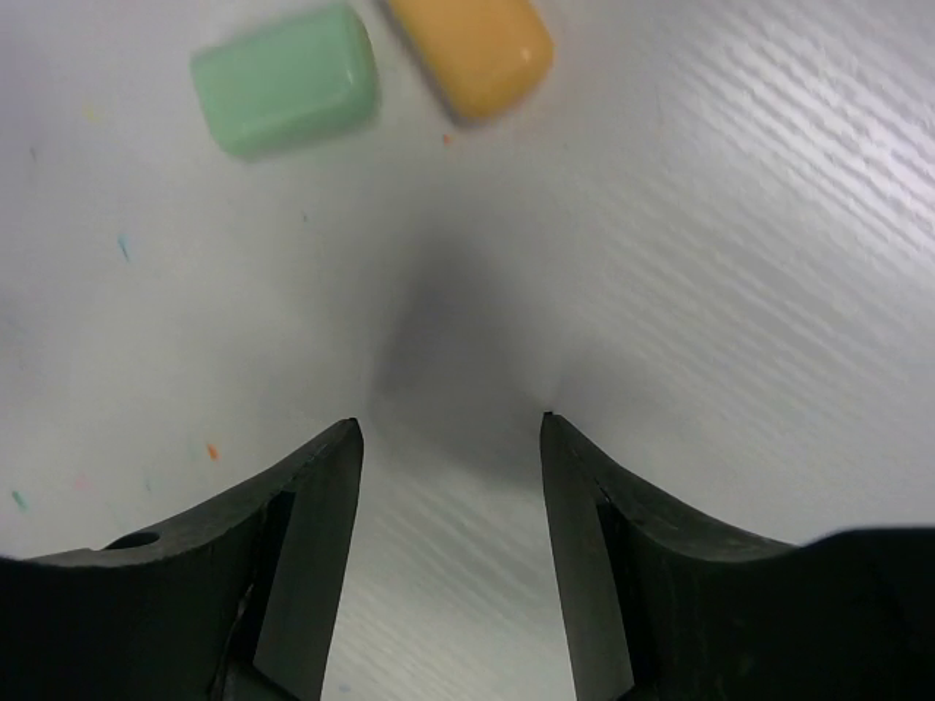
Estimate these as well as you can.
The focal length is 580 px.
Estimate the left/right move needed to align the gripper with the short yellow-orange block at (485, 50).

right: 0.8 centimeters

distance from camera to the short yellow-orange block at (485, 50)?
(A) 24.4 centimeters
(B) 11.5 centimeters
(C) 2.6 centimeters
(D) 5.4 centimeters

(B) 11.5 centimeters

